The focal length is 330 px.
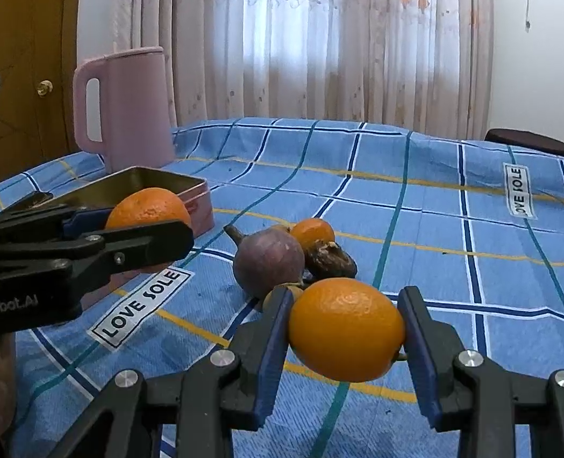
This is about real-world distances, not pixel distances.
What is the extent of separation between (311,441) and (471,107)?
2456 mm

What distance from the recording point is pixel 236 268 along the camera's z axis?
222 millimetres

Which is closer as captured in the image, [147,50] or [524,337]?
[524,337]

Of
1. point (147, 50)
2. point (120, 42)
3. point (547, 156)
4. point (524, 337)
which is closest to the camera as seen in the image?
point (524, 337)

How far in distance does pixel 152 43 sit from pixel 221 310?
106.9 centimetres

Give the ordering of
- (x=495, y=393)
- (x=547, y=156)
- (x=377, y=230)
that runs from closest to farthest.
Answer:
(x=495, y=393), (x=377, y=230), (x=547, y=156)

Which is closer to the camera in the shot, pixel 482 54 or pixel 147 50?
pixel 147 50

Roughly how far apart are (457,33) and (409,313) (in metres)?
2.262

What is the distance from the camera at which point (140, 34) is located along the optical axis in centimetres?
90.8

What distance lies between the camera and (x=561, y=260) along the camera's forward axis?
22.3 cm

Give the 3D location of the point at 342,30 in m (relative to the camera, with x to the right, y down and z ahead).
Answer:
(0.252, -0.930, 1.331)

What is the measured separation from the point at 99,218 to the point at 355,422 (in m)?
0.172

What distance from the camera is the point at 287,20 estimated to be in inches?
46.98

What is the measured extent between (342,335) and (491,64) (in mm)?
2681

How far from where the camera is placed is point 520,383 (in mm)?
61

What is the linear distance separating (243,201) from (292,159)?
0.466ft

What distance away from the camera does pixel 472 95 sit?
1925 mm

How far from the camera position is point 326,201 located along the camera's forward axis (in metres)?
0.375

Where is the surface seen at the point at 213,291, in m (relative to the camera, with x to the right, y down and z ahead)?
(-0.052, 0.046, 0.241)

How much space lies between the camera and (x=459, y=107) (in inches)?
74.53

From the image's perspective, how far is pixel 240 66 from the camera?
1.142 m

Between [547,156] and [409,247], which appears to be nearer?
[409,247]

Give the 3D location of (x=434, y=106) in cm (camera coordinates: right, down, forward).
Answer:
(95.0, -78.5, 182.9)
